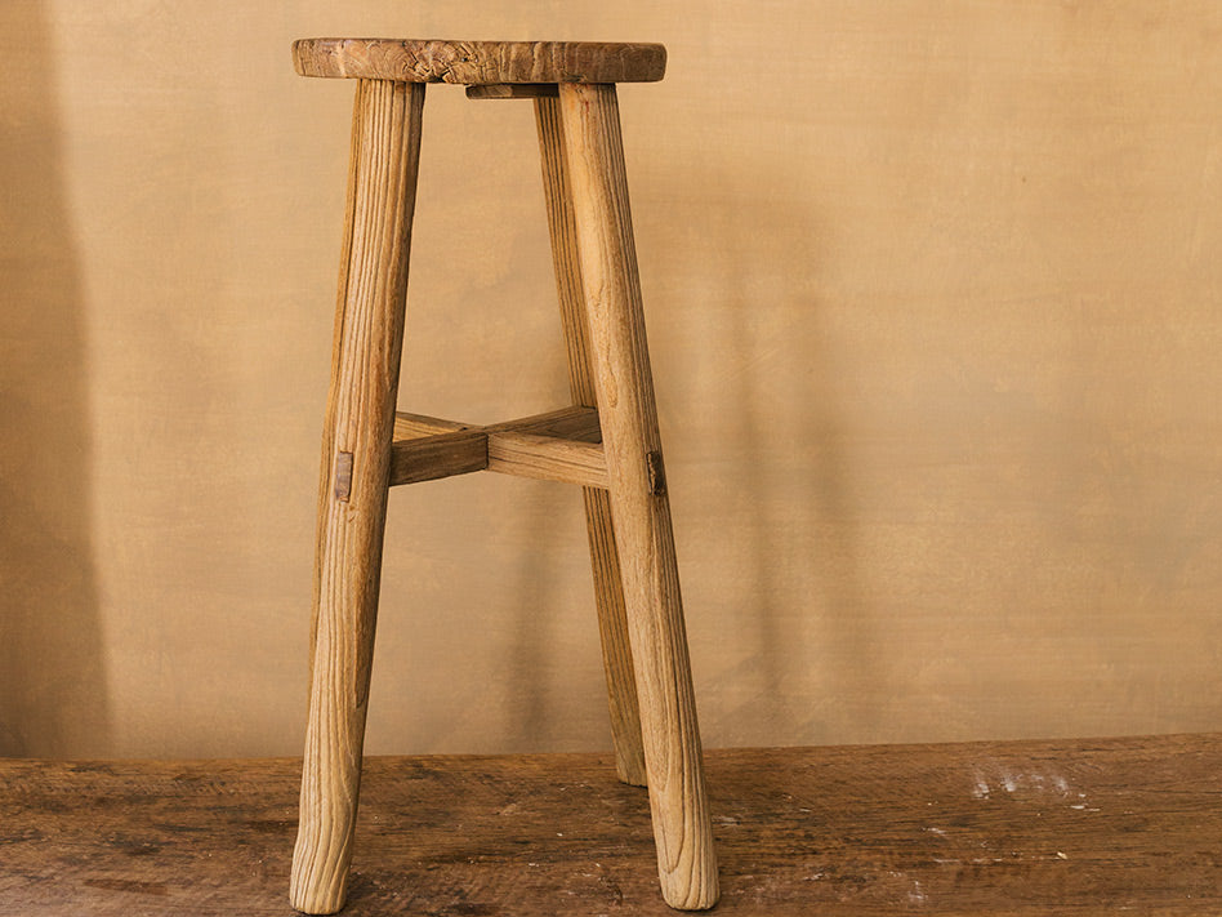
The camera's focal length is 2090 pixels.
The true length of the round stool seat, not its pixel size, is 0.29 m.
